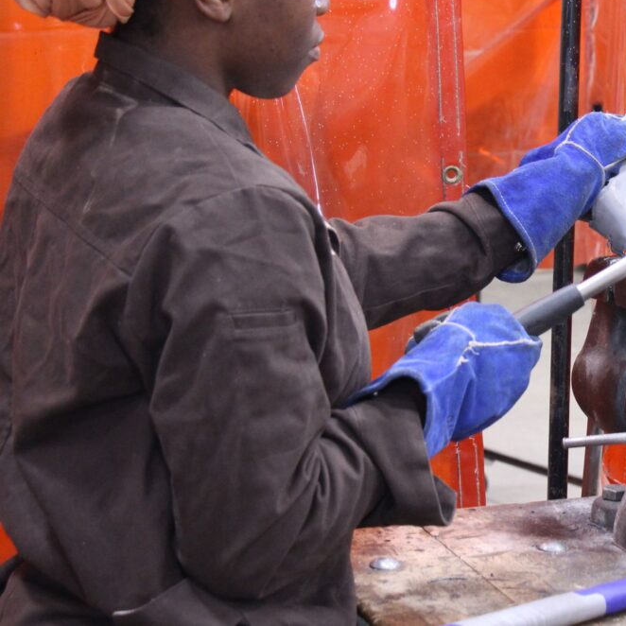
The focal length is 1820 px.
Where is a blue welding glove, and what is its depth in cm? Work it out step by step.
Position in the image: (466, 371)
Edges: (347, 403), (523, 329)
Span in pixels = sqrt((523 - 347)^2 + (403 - 329)^2) = 191 px
Physical span: about 17.7 cm
Distance from the camera = focal length * physical span / span in pixels = 1820 * 17.7 / 191 = 168.7 cm
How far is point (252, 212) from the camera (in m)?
1.529
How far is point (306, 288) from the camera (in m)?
1.535
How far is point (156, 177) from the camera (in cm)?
155.1
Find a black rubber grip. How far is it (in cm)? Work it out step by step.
Position in the image: (549, 310)
Edges: (522, 324), (580, 294)
Span in pixels = sqrt((580 - 522)^2 + (324 - 294)^2) = 65 px
Physical span: about 6.5 cm
Distance from the camera = focal length * physical span / span in pixels = 1820 * 6.5 / 65 = 182.0 cm
